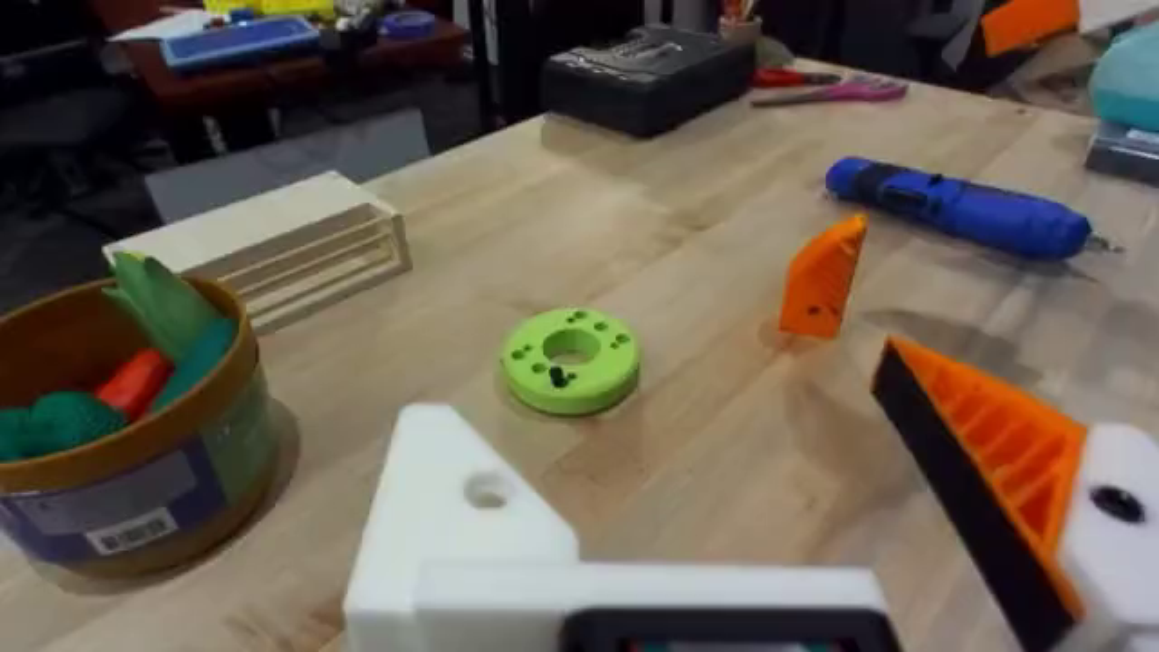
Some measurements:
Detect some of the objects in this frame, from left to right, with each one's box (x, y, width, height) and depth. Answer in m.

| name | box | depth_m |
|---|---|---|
| brown round basket | [0, 279, 277, 297] | 0.292 |
| green toy vegetable | [0, 391, 127, 71] | 0.292 |
| red toy vegetable | [96, 350, 76, 72] | 0.345 |
| green toy vegetable | [103, 252, 118, 108] | 0.336 |
| wooden box | [103, 172, 308, 161] | 0.492 |
| blue tray | [161, 16, 158, 56] | 1.363 |
| green round disc | [500, 308, 139, 107] | 0.442 |
| black box | [541, 25, 214, 113] | 0.723 |
| pink scissors | [752, 76, 155, 31] | 0.830 |
| orange plastic wedge | [779, 214, 87, 125] | 0.432 |
| blue electric screwdriver | [826, 158, 295, 103] | 0.510 |
| black box | [1085, 121, 74, 66] | 0.625 |

